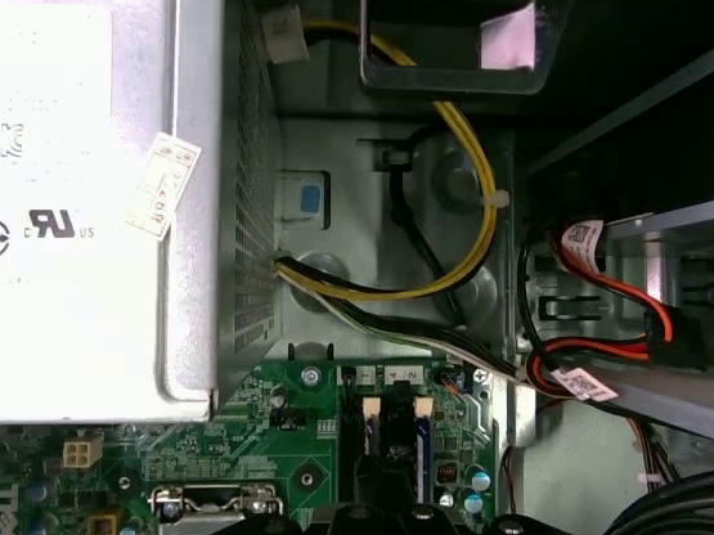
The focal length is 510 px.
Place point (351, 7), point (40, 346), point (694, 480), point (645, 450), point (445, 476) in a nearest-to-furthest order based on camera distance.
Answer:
point (40, 346) → point (351, 7) → point (694, 480) → point (645, 450) → point (445, 476)

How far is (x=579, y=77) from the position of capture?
0.181 meters

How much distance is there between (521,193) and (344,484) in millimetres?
151

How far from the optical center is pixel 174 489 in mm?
205

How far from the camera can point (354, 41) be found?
146 millimetres

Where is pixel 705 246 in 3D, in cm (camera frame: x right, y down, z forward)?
(13.2, -0.8, 19.4)

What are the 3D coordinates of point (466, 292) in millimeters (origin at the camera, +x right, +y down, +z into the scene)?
(50, 12, 234)

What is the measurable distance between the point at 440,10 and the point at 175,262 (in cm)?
6.0

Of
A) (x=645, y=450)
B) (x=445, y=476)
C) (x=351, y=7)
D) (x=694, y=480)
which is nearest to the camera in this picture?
(x=351, y=7)

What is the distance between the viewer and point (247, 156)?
110 mm

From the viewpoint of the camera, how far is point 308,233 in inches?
9.08

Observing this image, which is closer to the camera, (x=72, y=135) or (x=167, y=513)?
(x=72, y=135)

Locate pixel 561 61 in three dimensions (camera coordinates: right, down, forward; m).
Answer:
(0.067, -0.068, 0.169)

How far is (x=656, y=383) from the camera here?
14.2 centimetres

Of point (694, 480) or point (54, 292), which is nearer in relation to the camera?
point (54, 292)

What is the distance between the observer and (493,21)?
88 mm

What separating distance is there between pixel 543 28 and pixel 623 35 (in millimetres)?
86

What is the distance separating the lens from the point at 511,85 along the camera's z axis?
0.084m

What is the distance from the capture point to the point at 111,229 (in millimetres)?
74

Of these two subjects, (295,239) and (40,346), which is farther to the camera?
(295,239)

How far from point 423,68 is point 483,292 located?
16.3cm

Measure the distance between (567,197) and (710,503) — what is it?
11.1cm

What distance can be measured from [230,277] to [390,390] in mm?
141
